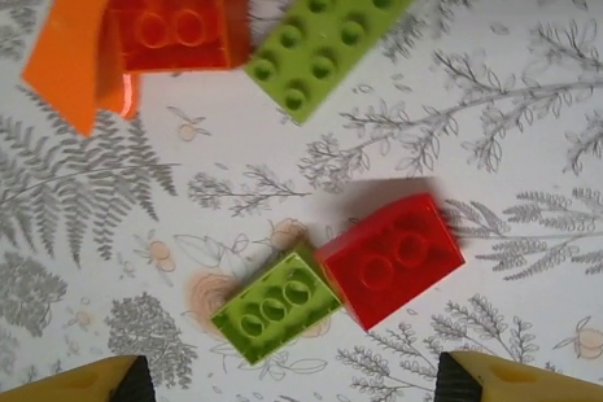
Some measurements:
1. left or right of the jaws: the red brick at (389,258)
[1] right
[2] left
1
2. Approach-axis distance from fingertips to the green brick at (275,307), please.
[1] 37 millimeters
[2] 118 millimeters
[3] 54 millimeters
[4] 80 millimeters
2
3. sideways offset the green brick at (275,307) vs gripper
Left by 7 millimeters.
4. In the direction the gripper is pointing, how far off is the red brick at (389,258)?
[1] 91 millimeters
[2] 172 millimeters
1
